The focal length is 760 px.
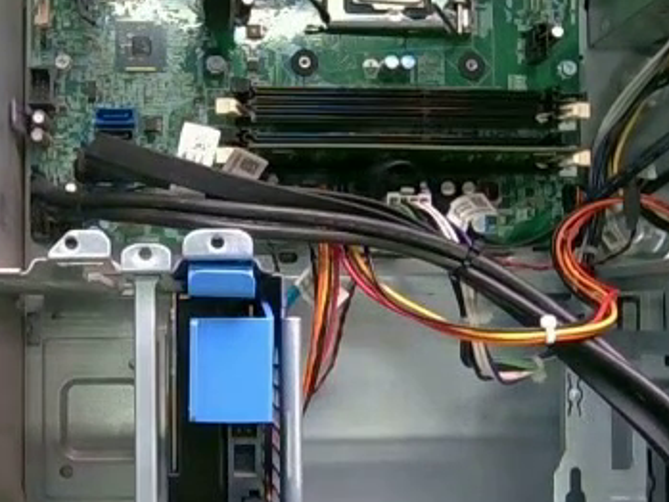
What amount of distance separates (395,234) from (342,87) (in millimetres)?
92

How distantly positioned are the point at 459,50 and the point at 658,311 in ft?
0.46

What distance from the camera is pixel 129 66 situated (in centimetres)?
32.7

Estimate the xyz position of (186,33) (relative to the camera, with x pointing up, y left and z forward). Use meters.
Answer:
(0.095, 0.065, 0.333)

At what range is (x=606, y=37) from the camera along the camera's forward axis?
366 mm

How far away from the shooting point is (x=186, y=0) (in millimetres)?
335

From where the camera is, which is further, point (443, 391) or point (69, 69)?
point (443, 391)

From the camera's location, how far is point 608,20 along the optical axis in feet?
1.19

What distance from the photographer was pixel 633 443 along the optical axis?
30.5 cm

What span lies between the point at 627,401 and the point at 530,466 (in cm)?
11.4

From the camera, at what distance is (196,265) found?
0.19m

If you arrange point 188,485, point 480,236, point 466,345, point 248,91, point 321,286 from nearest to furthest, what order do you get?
point 188,485 → point 321,286 → point 466,345 → point 248,91 → point 480,236

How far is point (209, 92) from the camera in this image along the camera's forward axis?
333 mm

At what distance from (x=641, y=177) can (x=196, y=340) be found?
253 millimetres

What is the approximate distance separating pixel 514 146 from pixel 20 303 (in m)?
0.22

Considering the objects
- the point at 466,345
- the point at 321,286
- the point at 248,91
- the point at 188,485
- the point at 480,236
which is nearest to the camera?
the point at 188,485

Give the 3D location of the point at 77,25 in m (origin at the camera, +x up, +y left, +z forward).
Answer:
(0.098, 0.112, 0.325)

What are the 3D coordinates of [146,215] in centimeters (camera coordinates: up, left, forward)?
(1.2, 6.5, 25.9)

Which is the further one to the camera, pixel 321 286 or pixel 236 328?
pixel 321 286

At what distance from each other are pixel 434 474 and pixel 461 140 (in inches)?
5.94

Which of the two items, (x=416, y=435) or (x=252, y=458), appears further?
(x=416, y=435)

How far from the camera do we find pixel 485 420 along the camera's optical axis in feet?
1.18

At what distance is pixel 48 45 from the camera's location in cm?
32.1
